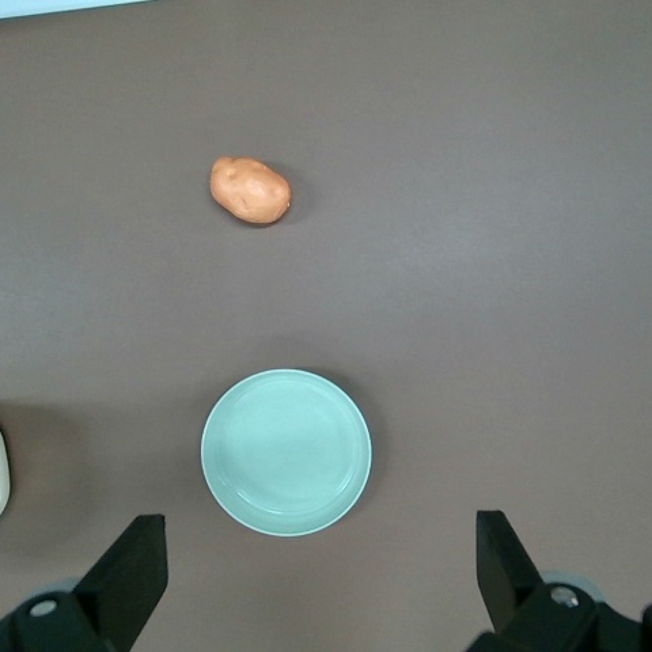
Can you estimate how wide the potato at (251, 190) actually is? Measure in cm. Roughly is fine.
About 6 cm.
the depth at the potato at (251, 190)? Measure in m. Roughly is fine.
About 0.56 m.
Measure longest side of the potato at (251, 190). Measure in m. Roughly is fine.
About 0.09 m.
